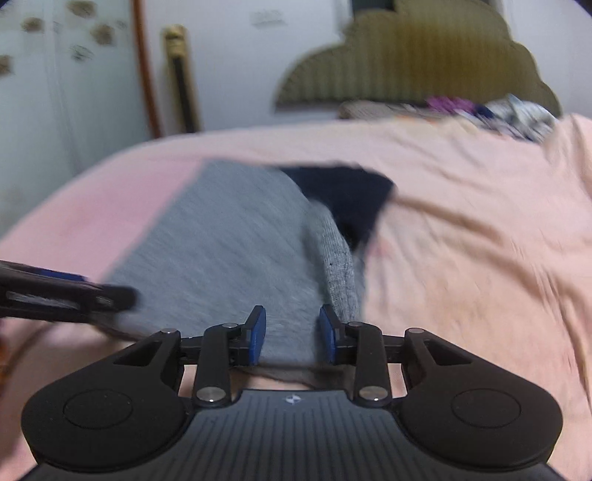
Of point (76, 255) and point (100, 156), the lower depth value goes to point (76, 255).
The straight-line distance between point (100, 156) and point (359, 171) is 124.6 centimetres.
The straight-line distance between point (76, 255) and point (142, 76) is 153.0 centimetres.
